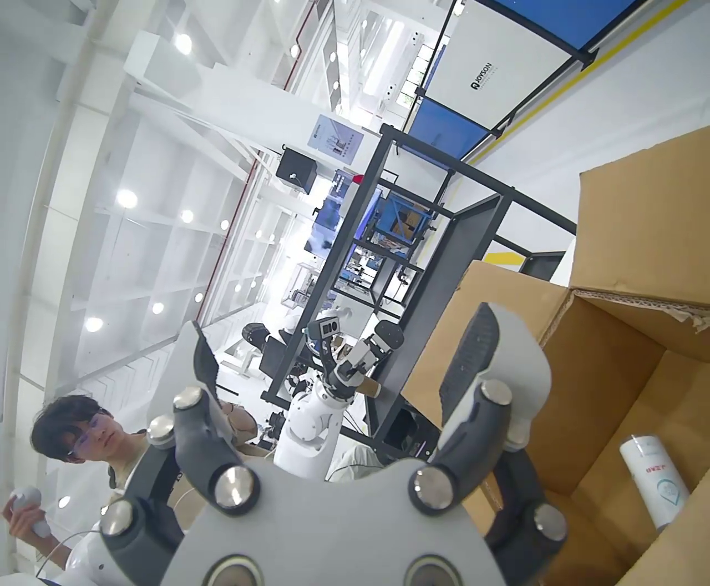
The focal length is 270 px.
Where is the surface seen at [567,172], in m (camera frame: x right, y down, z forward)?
(1.355, -0.758, 1.526)

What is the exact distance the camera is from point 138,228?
363.3 centimetres

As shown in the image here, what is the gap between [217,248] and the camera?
5192 mm

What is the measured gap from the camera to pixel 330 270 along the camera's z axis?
0.70 meters

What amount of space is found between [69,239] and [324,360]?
3.69 metres

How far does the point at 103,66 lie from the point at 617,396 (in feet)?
14.24

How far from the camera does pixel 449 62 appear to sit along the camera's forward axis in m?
2.16

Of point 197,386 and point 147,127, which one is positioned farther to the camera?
point 147,127

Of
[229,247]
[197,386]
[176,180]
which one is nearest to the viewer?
[197,386]

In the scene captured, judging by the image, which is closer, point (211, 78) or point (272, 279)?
point (211, 78)

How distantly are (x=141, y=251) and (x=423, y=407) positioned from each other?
4707mm

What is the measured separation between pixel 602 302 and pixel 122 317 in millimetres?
5092

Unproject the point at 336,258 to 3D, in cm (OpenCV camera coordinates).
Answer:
(-2.7, -9.3, 69.9)

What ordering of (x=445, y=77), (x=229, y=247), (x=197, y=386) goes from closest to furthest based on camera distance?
(x=197, y=386)
(x=445, y=77)
(x=229, y=247)

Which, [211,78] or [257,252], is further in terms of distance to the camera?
[257,252]

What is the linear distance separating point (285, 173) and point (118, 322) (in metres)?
3.25

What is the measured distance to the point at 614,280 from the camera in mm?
220

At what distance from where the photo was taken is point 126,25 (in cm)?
228.7

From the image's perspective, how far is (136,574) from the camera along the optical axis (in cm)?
4.9

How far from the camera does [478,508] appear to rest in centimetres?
25.8

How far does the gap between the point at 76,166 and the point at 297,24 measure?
4.01m

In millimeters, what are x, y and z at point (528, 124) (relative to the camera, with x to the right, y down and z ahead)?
(1681, -1589, 2301)

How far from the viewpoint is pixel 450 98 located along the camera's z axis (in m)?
2.54
